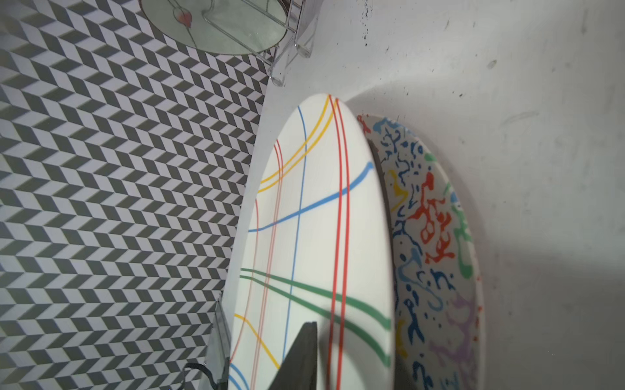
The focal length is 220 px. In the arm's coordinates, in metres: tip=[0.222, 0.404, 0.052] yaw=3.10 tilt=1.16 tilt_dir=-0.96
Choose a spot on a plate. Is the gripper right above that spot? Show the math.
Plate: pixel (317, 266)
Spot straight below the gripper: (396, 318)
Offset right in the picture: about -0.013 m
Offset up in the picture: about 0.024 m
Picture right, in the arm's axes = (cos(yaw), sin(yaw)) = (cos(3.10), sin(3.10)) = (-0.999, 0.042)
Picture up, in the arm's axes = (-sin(yaw), cos(yaw)) = (-0.042, -0.999)
Move = offset right * picture right + offset up * picture up = -0.013 * (-0.999, 0.042) + 0.024 * (-0.042, -0.999) = (0.012, -0.025) m
New position = tip + move = (0.222, 0.404) + (0.012, -0.025) = (0.234, 0.379) m
Distance to move = sqrt(0.012^2 + (-0.025)^2) = 0.028 m
Lined up (within 0.02 m)? 0.028 >= 0.02, so no
